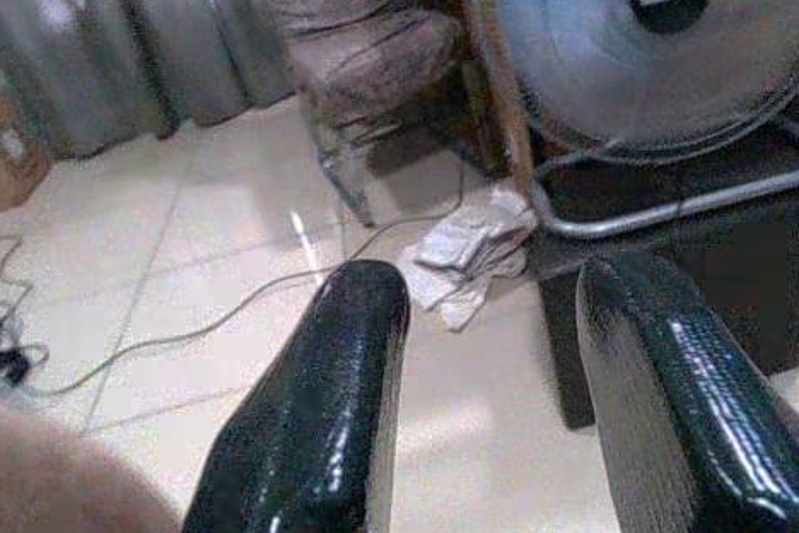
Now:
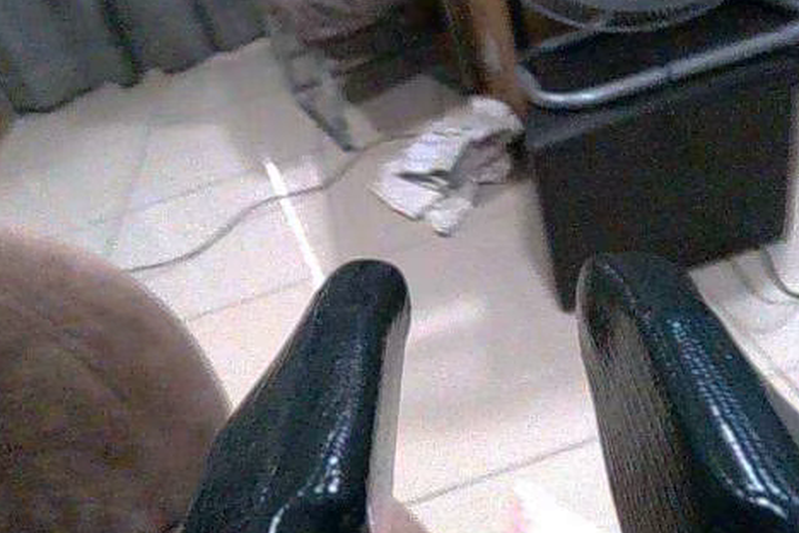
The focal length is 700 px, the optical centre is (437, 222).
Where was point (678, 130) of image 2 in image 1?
[687, 266]
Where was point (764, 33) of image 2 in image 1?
[779, 172]
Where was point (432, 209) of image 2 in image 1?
[445, 301]
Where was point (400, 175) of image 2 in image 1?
[416, 262]
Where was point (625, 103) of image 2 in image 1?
[634, 237]
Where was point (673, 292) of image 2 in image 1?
on the gripper
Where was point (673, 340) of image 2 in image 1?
on the gripper
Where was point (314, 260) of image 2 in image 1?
hidden
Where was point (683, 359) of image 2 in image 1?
on the gripper
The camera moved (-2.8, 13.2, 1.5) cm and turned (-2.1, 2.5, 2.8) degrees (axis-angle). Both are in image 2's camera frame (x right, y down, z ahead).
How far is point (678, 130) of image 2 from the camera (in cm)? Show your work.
In image 1: (687, 266)
Lens distortion: small
Corrected for the turn = (687, 266) rotated by (2.1, -2.5, -2.8) degrees = (654, 229)
Shift in y = 229 - 130 = 99 px
Pixels from centre = 229 - 222 = 7 px
Depth = (focal length · move down - pixels from centre · move ahead) / shift = (700 · 13.2 - 7 · 1.5) / 99 = (9240 - 10.5) / 99 = 9229.5 / 99 = 93.2 cm
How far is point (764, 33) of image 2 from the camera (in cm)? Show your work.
In image 1: (779, 172)
Lens distortion: small
Corrected for the turn = (779, 172) rotated by (2.1, -2.5, -2.8) degrees = (740, 132)
Shift in y = 132 - 33 = 99 px
Pixels from centre = 132 - 222 = -90 px
Depth = (focal length · move down - pixels from centre · move ahead) / shift = (700 · 13.2 - (-90) · 1.5) / 99 = (9240 - (-135)) / 99 = 9375 / 99 = 94.7 cm
